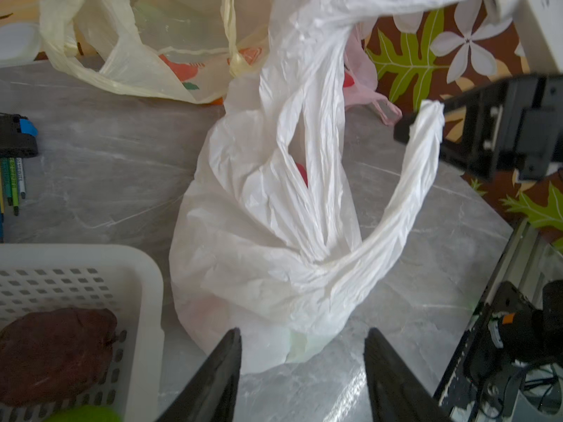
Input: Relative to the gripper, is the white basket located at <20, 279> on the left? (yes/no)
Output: yes
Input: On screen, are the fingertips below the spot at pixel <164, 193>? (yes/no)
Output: yes
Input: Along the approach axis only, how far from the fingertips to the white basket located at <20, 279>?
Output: 0.07 m
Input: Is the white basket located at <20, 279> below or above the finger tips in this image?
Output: above
